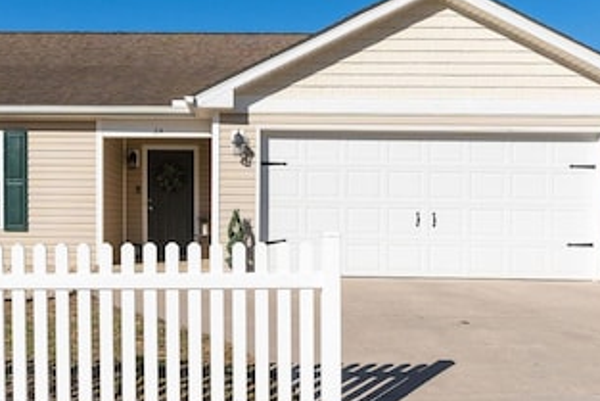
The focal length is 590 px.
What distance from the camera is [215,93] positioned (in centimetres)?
822

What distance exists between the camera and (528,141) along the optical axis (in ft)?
29.7

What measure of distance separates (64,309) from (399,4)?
6.75m

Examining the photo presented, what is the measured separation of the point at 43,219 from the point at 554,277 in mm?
7747

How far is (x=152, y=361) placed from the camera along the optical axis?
326cm

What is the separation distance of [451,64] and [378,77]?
106 cm

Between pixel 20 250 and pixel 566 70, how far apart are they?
322 inches

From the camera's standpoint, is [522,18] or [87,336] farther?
[522,18]

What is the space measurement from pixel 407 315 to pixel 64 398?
4048 millimetres

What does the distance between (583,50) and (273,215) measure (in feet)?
16.0

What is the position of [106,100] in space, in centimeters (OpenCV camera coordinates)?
(-309, -159, 906)

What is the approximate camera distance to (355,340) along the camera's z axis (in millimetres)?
5474

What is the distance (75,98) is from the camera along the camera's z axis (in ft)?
29.6

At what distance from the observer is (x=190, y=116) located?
366 inches

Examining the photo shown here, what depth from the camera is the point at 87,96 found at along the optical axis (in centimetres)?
914

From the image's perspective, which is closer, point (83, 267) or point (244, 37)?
point (83, 267)

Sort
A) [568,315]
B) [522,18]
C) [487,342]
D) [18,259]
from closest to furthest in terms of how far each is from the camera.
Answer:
[18,259] → [487,342] → [568,315] → [522,18]

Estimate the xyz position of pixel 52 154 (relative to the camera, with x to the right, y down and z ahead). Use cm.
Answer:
(-398, -74, 909)

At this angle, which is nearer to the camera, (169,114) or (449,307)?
(449,307)

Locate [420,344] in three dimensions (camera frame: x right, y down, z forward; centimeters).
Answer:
(101, 123, 544)

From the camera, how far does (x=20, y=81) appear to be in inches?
384

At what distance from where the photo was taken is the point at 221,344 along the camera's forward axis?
341cm

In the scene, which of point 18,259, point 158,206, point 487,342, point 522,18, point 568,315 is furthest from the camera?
point 158,206
